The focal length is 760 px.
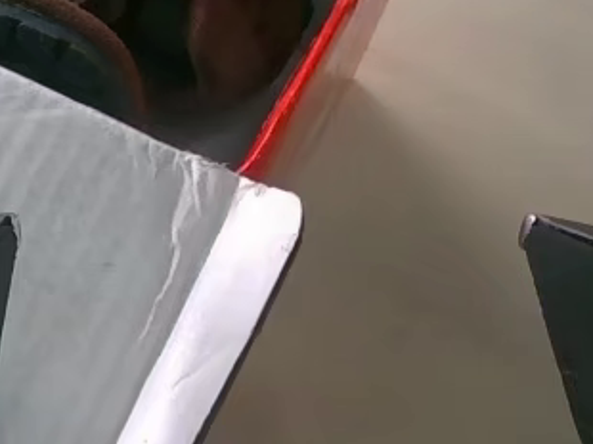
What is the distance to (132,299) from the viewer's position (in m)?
0.114

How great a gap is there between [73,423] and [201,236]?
0.034 meters

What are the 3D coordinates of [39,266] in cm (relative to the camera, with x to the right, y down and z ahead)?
(-4.0, 0.7, 11.4)

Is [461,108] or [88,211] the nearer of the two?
[88,211]

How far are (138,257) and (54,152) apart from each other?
0.022 m

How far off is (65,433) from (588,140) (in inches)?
8.96

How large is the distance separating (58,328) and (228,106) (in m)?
0.119

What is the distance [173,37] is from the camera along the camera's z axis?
0.213m

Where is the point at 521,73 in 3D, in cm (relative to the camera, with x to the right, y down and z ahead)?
(8.3, -5.6, 29.5)

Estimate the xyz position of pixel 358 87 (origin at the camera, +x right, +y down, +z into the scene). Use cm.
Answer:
(2.1, -4.7, 26.9)

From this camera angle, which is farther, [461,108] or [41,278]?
[461,108]

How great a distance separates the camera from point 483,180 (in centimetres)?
25.7

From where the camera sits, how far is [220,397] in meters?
0.097

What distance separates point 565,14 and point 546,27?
0.050 feet

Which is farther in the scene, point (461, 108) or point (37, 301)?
point (461, 108)

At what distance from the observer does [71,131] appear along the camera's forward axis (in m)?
0.119

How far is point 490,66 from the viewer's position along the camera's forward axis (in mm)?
292

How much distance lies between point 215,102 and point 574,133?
0.137 meters

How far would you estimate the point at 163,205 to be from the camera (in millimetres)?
116

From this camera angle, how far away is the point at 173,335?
11.2cm

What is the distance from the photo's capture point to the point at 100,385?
11.1 cm
